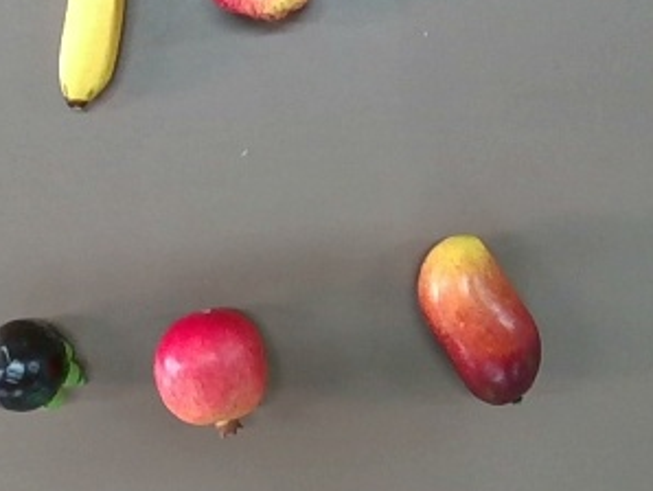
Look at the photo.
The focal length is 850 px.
point <590, 154> depth estimate ... 59.8 centimeters
depth at point <327, 323> ... 62.3 centimeters
sensor-to-point <507, 18> distance ... 57.3 centimeters
point <586, 336> camera depth ... 63.1 centimeters
